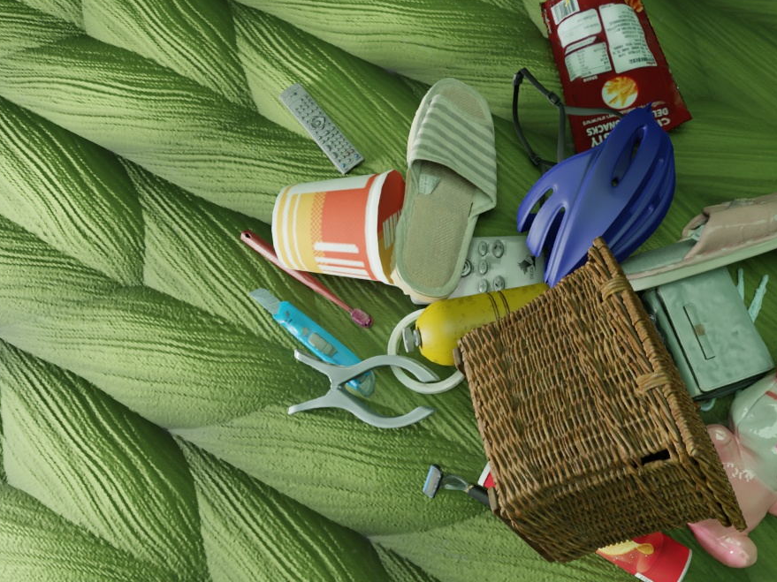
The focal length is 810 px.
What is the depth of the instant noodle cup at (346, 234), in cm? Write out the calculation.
Edge pixels: (271, 226), (396, 226)
Physical span across the line of sight ≈ 13.7 cm
Span in the image = 396 - 271 = 125 px
Distance from the camera = focal length · physical span / span in the image = 810 · 13.7 / 125 = 88.8 cm
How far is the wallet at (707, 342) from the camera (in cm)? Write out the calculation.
Edge pixels: (682, 279), (738, 389)
Physical span across the line of sight ≈ 13.1 cm
Span in the image = √((738 - 682)² + (389 - 279)²) = 123 px
Distance from the camera = focal length · physical span / span in the image = 810 · 13.1 / 123 = 86.3 cm
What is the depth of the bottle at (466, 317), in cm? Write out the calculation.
Edge pixels: (439, 365), (541, 282)
Physical span across the line of sight ≈ 13.8 cm
Span in the image = √((541 - 439)² + (365 - 282)²) = 132 px
Distance from the camera = focal length · physical span / span in the image = 810 · 13.8 / 132 = 84.7 cm
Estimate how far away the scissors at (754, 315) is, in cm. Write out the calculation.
Edge pixels: (743, 270), (703, 411)
Physical span across the line of sight ≈ 15.9 cm
Span in the image = √((743 - 703)² + (411 - 270)²) = 147 px
Distance from the camera = focal length · physical span / span in the image = 810 · 15.9 / 147 = 87.6 cm
